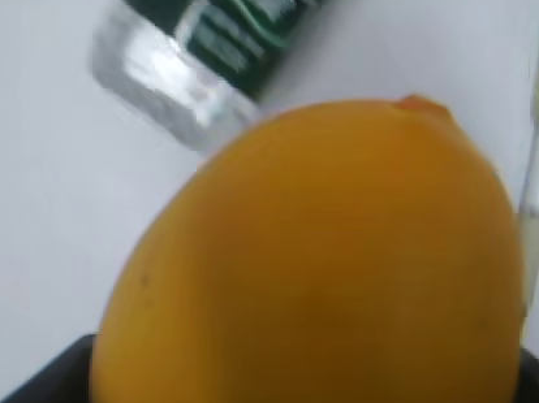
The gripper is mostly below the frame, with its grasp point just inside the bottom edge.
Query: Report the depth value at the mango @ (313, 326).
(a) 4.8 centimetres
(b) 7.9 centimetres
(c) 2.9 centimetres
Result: b
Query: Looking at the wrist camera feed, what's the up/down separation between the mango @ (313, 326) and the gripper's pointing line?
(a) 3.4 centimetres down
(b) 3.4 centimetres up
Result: b
